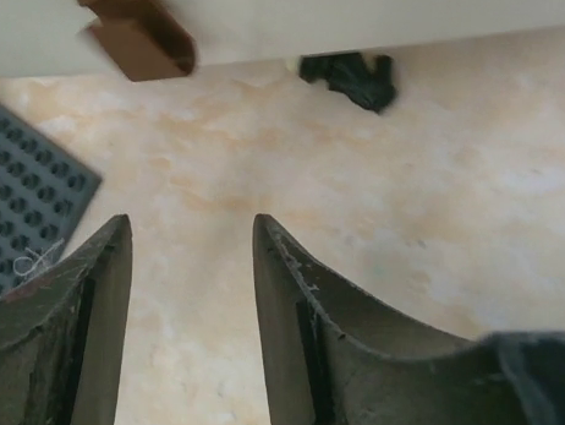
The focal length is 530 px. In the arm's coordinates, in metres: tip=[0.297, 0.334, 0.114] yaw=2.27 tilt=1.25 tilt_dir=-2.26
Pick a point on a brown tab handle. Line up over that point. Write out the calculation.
Brown tab handle: at (135, 27)
Going straight down, the gripper lands at: (303, 265)
Error right in the picture ≈ -0.001 m
Error up in the picture ≈ 0.048 m
Picture right, in the arm's axes = (cos(yaw), sin(yaw)) = (cos(2.27), sin(2.27)) = (-0.644, 0.765)
Picture up, in the arm's axes = (-sin(yaw), cos(yaw)) = (-0.765, -0.644)
Move = error right × picture right + error up × picture up = -0.001 × (-0.644, 0.765) + 0.048 × (-0.765, -0.644) = (-0.036, -0.032) m
Target = tip + move = (0.297, 0.334) + (-0.036, -0.032) = (0.261, 0.302) m
Length of the move = √((-0.036)² + (-0.032)²) = 0.048 m
Lined up before moving (within 0.02 m)? 0.048 ≥ 0.02, so no
